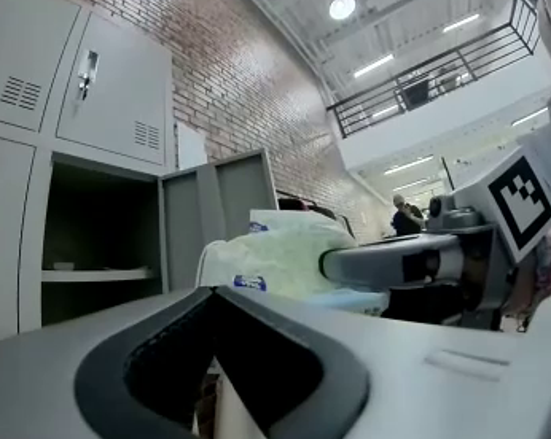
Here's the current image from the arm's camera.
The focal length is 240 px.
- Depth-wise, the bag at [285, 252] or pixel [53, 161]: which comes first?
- the bag at [285, 252]
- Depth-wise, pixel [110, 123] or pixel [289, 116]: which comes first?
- pixel [110, 123]
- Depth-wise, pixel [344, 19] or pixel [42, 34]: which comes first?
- pixel [42, 34]
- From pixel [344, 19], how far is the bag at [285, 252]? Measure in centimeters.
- 524.5 cm
